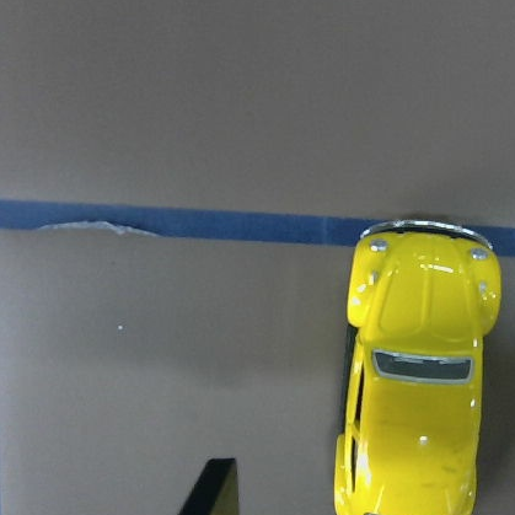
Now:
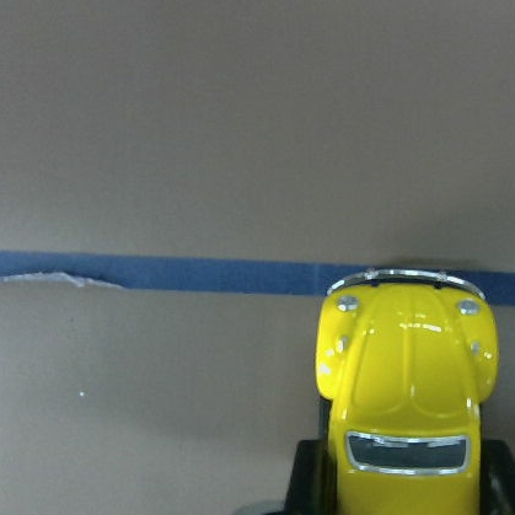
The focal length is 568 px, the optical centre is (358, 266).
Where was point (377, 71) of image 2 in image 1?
[381, 50]
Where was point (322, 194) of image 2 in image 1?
[332, 157]
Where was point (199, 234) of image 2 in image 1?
[225, 189]
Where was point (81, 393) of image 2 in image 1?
[120, 327]
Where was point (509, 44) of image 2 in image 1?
[495, 29]
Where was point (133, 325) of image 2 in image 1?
[166, 268]
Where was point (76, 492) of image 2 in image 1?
[115, 412]
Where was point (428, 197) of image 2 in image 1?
[423, 160]
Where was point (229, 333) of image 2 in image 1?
[249, 276]
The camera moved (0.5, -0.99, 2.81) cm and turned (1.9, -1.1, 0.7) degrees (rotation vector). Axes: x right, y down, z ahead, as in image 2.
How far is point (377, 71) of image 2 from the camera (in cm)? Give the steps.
Match in image 1: (381, 50)
Lens distortion: small
Corrected for the turn = (381, 50) rotated by (-1.9, 1.1, -0.7) degrees = (389, 71)
Shift in x = 389 - 377 = 12 px
Pixels from centre = 389 - 358 = 31 px
Depth = (focal length · move right - pixels from centre · move ahead) / shift = (568 · 0.5 - 31 · 2.81) / 12 = (284 - 87.11) / 12 = 196.89 / 12 = 16.4 cm
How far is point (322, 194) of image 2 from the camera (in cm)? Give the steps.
Match in image 1: (332, 157)
Lens distortion: small
Corrected for the turn = (332, 157) rotated by (-1.9, 1.1, -0.7) degrees = (342, 177)
Shift in x = 342 - 322 = 20 px
Pixels from centre = 342 - 358 = -16 px
Depth = (focal length · move right - pixels from centre · move ahead) / shift = (568 · 0.5 - (-16) · 2.81) / 20 = (284 - (-44.96)) / 20 = 328.96 / 20 = 16.4 cm
